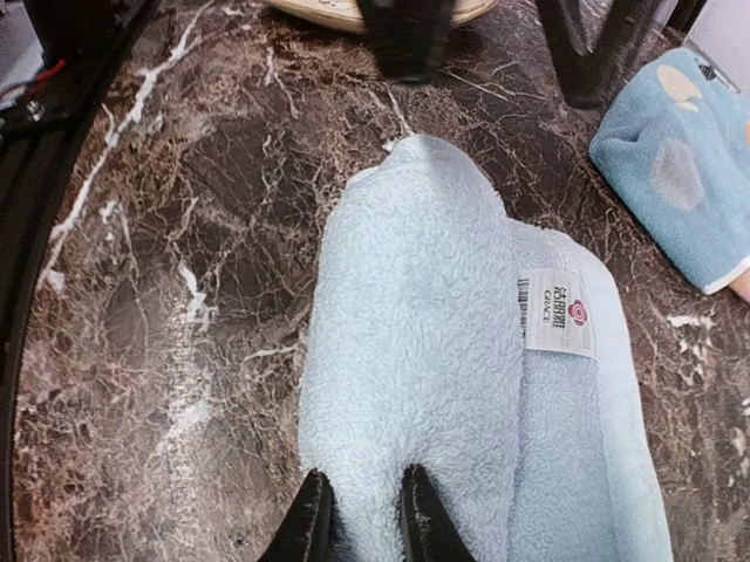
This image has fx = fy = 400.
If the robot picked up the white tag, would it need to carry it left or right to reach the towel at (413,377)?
left
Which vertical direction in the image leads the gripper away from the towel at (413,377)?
down
